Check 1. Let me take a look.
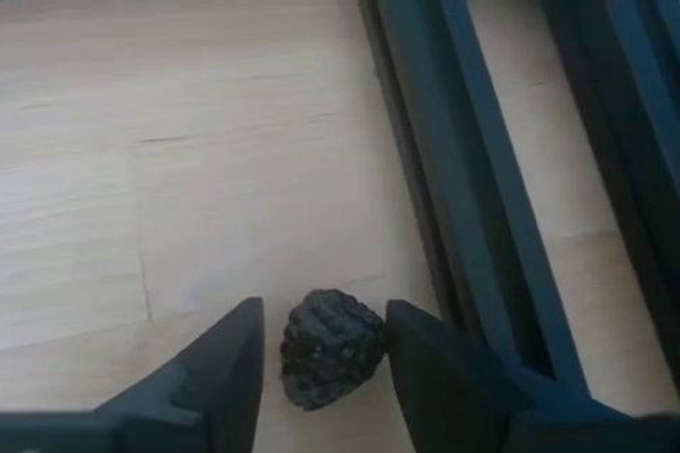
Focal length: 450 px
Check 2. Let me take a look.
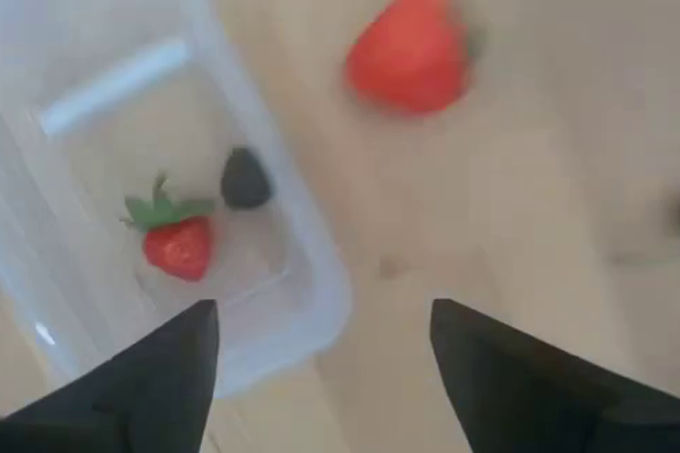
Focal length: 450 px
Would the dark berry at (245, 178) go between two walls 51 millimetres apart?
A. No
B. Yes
B.
